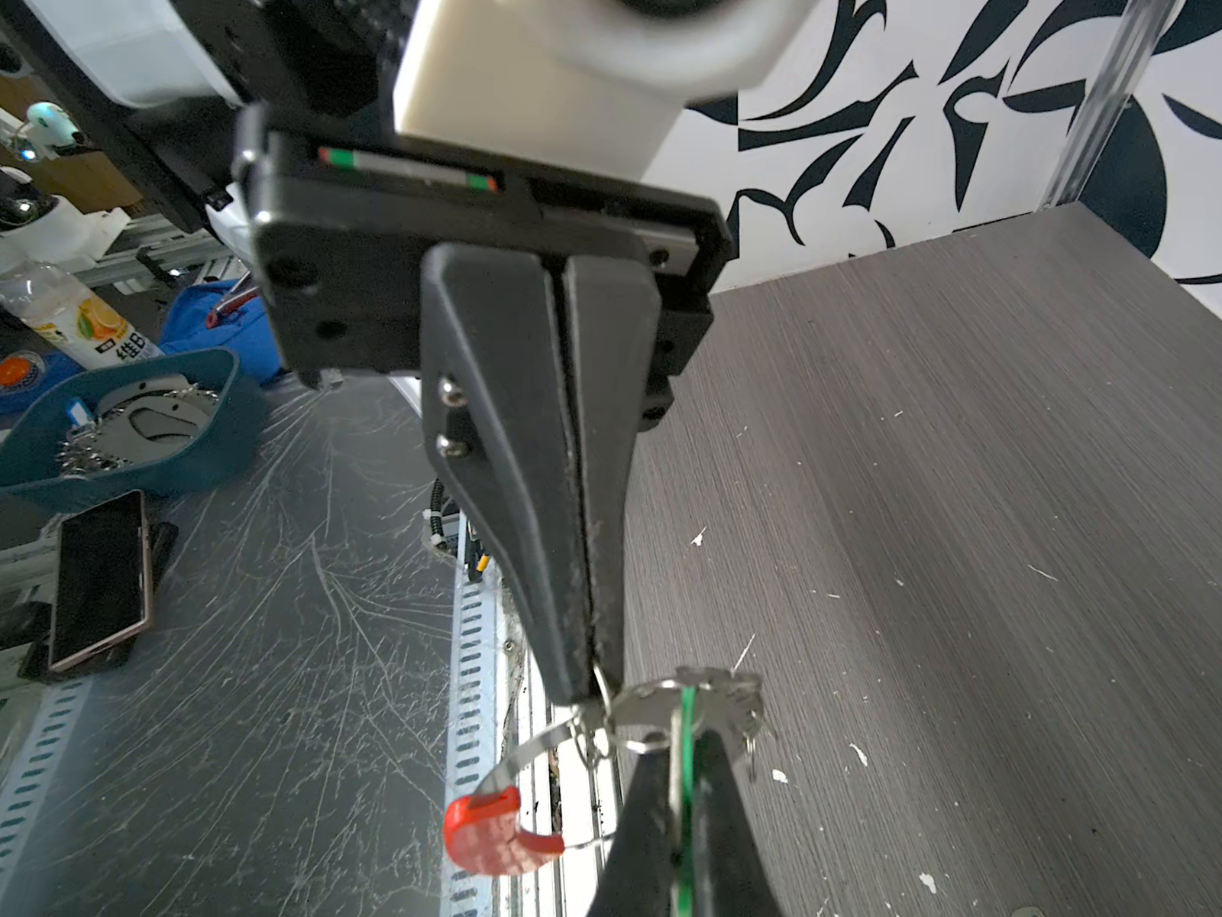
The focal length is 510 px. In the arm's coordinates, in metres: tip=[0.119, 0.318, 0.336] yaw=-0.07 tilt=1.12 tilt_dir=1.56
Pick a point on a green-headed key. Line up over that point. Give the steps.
Green-headed key: pixel (686, 763)
Where the gripper would land: (733, 849)
Offset right in the picture ≈ 0.003 m
Offset up in the picture ≈ -0.003 m
Picture right, in the arm's axes = (cos(yaw), sin(yaw)) = (cos(-0.07), sin(-0.07)) = (0.998, -0.070)
Picture up, in the arm's axes = (-sin(yaw), cos(yaw)) = (0.070, 0.998)
Move = offset right · picture right + offset up · picture up = 0.003 · (0.998, -0.070) + (-0.003) · (0.070, 0.998) = (0.003, -0.003) m
New position = tip + move = (0.119, 0.318) + (0.003, -0.003) = (0.122, 0.315) m
Length of the move = √(0.003² + (-0.003)²) = 0.004 m
Lined up before moving (within 0.02 m)? 0.004 < 0.02, so yes
